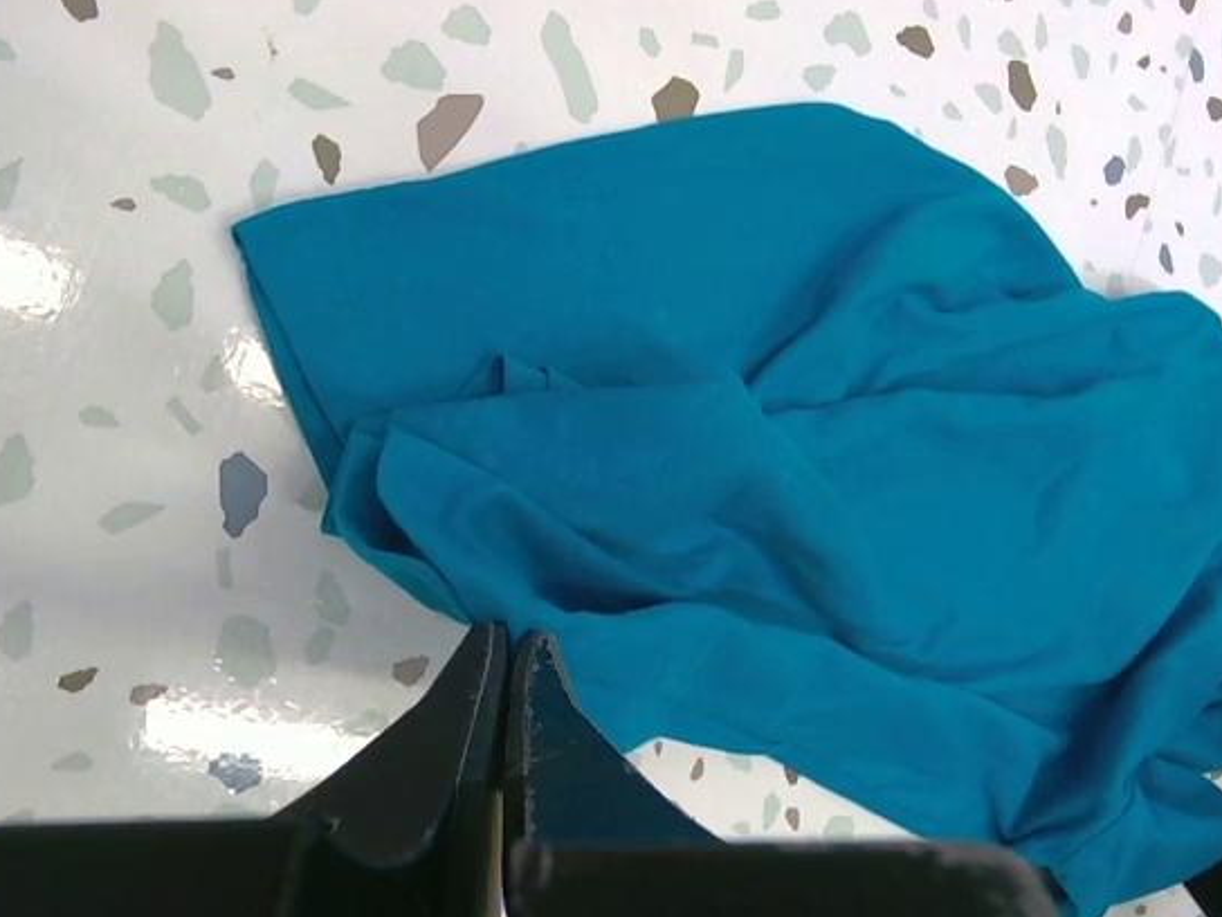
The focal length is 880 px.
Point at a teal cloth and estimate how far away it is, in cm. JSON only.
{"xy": [742, 403], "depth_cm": 27.7}
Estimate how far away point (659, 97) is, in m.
0.28
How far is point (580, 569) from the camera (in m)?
0.27
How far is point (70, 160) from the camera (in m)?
0.20
